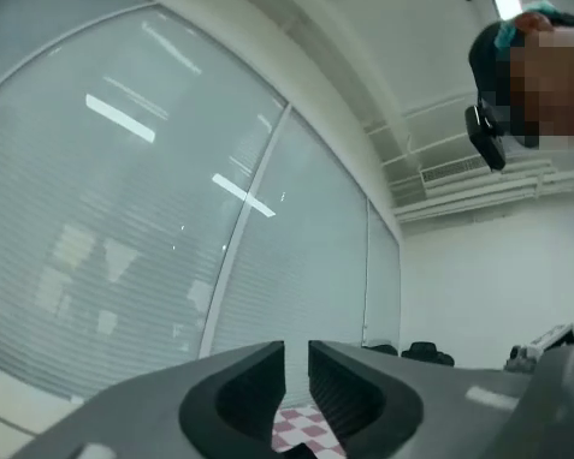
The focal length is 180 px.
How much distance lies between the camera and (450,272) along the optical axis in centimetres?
174.0

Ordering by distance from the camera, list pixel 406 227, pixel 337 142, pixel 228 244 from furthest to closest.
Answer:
pixel 406 227
pixel 337 142
pixel 228 244

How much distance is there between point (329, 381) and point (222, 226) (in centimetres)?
59.0

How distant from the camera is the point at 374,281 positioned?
4.590 ft

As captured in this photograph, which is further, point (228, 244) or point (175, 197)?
point (228, 244)

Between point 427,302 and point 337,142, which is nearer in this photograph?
point 337,142

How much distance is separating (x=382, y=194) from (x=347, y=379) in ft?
7.721

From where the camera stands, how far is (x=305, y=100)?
127.5 cm

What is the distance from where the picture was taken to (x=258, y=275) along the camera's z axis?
26.13 inches

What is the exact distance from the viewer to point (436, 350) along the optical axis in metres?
1.370

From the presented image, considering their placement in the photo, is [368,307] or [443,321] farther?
[443,321]

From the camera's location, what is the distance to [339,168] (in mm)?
1395

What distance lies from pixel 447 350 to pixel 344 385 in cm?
247.9

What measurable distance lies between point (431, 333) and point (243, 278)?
7.437ft

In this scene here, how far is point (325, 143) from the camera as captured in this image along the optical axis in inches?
51.10

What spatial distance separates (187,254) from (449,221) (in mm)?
3029

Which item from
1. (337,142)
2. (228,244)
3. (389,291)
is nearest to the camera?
(228,244)

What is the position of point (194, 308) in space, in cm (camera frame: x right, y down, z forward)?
(-27.4, 22.5, 47.0)

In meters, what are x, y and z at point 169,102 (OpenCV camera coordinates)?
(-0.428, -0.476, 0.544)

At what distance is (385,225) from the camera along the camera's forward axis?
195.0cm

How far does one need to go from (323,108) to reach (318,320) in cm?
166.5

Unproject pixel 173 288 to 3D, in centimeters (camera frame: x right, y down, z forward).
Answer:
(-31.9, 16.0, 44.7)

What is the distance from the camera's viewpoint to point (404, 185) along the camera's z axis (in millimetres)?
2372
